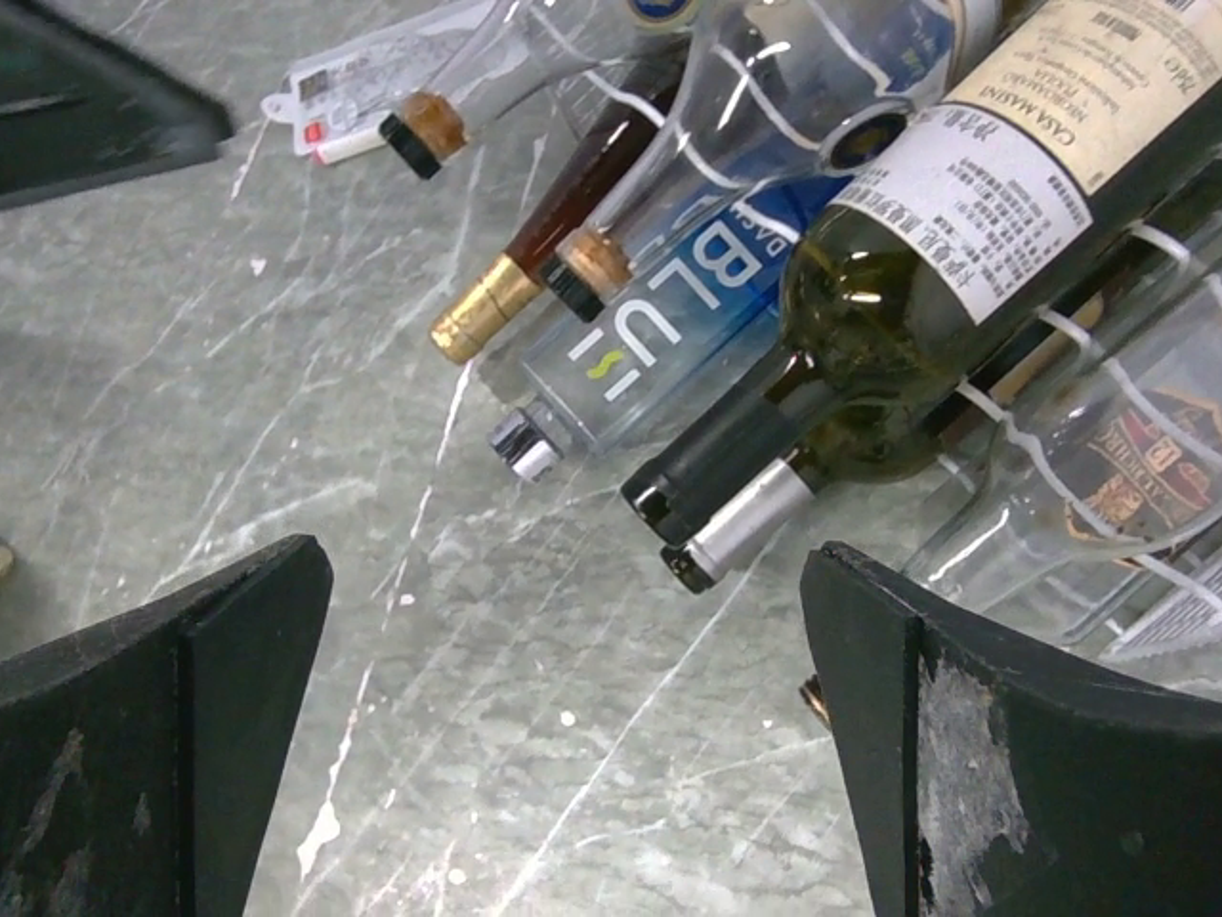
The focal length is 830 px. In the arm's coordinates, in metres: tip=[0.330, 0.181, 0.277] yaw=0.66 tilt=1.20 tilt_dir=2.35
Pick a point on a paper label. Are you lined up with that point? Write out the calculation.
Paper label: at (1106, 65)
Going straight down, the gripper lands at: (751, 659)
Gap right in the picture ~ 0.134 m
Gap up in the picture ~ 0.151 m
Picture right, in the arm's axes = (cos(yaw), sin(yaw)) = (cos(0.66), sin(0.66)) = (0.790, 0.613)
Picture up, in the arm's axes = (-sin(yaw), cos(yaw)) = (-0.613, 0.790)
Move = gap right * picture right + gap up * picture up = 0.134 * (0.790, 0.613) + 0.151 * (-0.613, 0.790) = (0.013, 0.201) m
New position = tip + move = (0.330, 0.181) + (0.013, 0.201) = (0.343, 0.382) m
Length of the move = sqrt(0.013**2 + 0.201**2) = 0.201 m
Lined up (within 0.02 m)? 0.201 >= 0.02, so no
